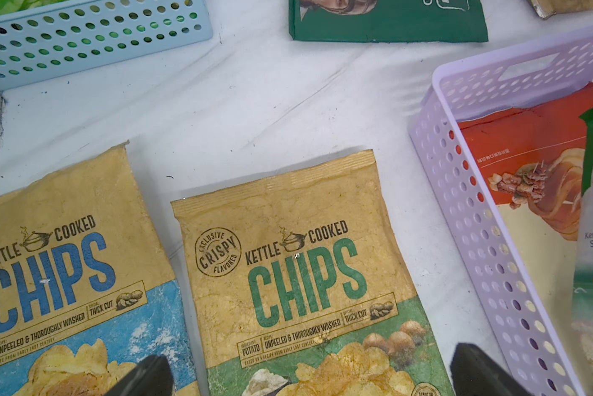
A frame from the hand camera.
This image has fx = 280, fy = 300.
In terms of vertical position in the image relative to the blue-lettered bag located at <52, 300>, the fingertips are further down.
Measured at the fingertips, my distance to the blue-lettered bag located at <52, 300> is 27.8 cm.
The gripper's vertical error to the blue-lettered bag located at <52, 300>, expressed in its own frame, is 10.5 cm down.
